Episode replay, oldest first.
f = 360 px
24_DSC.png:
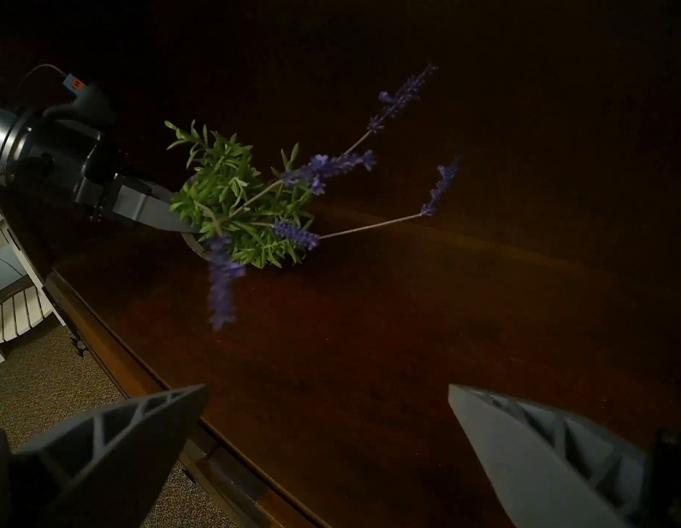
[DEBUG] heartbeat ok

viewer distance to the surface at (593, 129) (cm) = 24.8
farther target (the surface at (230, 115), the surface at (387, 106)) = surface at (230, 115)
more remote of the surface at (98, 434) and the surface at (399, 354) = surface at (399, 354)
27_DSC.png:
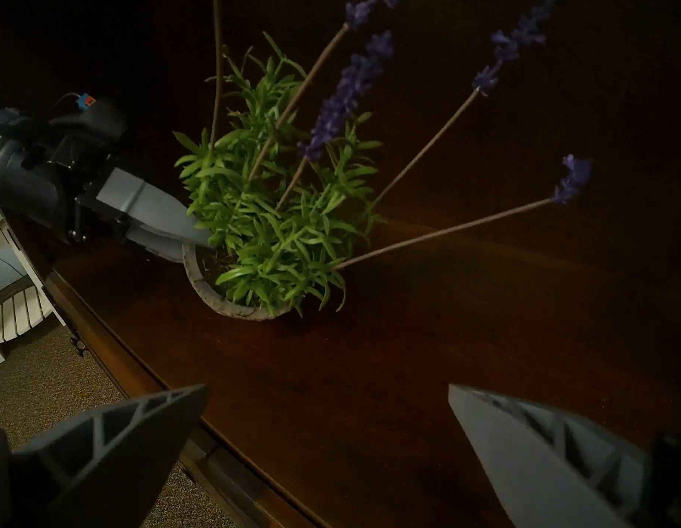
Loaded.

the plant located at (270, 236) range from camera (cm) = 20.3
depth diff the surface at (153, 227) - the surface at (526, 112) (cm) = -5.2
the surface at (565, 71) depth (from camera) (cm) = 24.1
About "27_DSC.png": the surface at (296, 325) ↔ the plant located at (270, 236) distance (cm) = 10.3
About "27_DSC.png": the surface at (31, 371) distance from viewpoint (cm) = 138.5
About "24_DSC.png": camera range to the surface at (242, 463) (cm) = 19.7
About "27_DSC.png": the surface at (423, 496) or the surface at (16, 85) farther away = surface at (16, 85)
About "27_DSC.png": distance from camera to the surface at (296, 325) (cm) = 28.4
